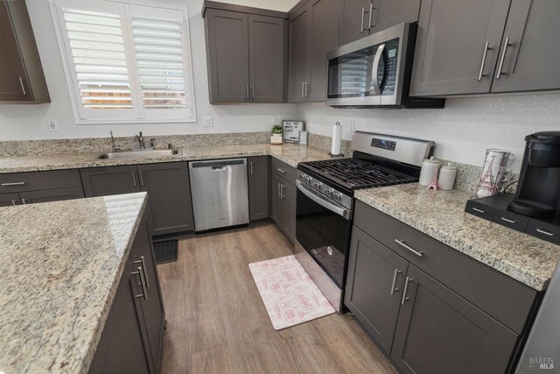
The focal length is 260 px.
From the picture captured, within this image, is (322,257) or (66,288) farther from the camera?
(322,257)

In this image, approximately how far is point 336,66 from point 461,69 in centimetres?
98

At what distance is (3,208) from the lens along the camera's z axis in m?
1.23

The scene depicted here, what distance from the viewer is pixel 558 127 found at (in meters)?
1.14

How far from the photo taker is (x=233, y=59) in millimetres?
2748

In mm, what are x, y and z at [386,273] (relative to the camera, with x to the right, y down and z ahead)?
(555, 453, 1361)

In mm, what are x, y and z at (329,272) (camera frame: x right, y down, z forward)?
(353, 612, 1860)

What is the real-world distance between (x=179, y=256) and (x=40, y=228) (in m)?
1.54

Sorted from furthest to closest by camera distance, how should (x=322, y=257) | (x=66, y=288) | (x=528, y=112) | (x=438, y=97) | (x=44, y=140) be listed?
(x=44, y=140) → (x=322, y=257) → (x=438, y=97) → (x=528, y=112) → (x=66, y=288)

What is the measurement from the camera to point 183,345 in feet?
5.16

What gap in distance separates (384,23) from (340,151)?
1184mm

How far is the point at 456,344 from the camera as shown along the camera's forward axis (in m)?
1.02

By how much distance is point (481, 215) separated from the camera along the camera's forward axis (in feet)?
3.73

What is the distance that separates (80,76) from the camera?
8.51 feet

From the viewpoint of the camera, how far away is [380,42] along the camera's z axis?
5.02 ft

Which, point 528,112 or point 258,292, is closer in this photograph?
point 528,112

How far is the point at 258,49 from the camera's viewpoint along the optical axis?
280cm

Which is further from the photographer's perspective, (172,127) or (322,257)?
(172,127)

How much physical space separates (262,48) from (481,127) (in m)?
2.22

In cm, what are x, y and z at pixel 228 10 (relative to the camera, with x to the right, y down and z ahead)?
(-51, -176, 261)

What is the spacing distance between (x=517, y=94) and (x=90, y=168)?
9.63ft

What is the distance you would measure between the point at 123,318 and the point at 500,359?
126 centimetres

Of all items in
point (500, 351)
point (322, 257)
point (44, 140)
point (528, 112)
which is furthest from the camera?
point (44, 140)
